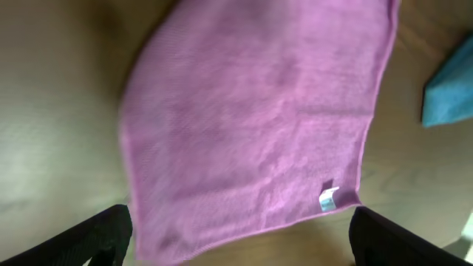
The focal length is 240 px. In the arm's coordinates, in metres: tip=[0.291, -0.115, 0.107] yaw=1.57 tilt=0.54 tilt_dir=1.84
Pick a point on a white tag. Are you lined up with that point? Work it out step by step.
White tag: pixel (326, 199)
Where the gripper would land: (162, 134)
Offset right in the picture ≈ 0.206 m
Offset up in the picture ≈ -0.123 m
Picture right, in the arm's axes = (cos(yaw), sin(yaw)) = (cos(1.57), sin(1.57)) = (0.001, 1.000)
Picture up, in the arm's axes = (-sin(yaw), cos(yaw)) = (-1.000, 0.001)
Move = offset right * picture right + offset up * picture up = 0.206 * (0.001, 1.000) + (-0.123) * (-1.000, 0.001) = (0.123, 0.206) m
New position = tip + move = (0.291, -0.115) + (0.123, 0.206) = (0.414, 0.091) m
Distance to move = sqrt(0.123^2 + 0.206^2) = 0.240 m
Lined up (within 0.02 m)? 0.240 >= 0.02, so no
